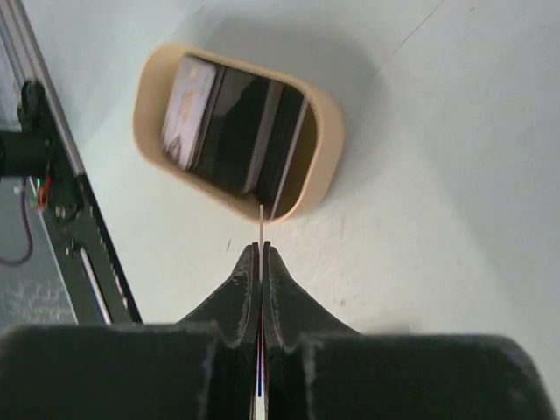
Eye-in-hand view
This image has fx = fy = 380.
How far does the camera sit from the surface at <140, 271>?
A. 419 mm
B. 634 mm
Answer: A
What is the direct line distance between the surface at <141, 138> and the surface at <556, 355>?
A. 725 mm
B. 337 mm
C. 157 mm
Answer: B
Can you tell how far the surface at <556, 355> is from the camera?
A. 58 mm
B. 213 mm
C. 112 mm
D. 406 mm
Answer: B
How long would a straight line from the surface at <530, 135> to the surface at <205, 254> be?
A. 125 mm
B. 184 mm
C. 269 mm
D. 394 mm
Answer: C
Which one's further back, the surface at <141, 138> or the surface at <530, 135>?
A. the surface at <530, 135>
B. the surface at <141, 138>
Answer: B
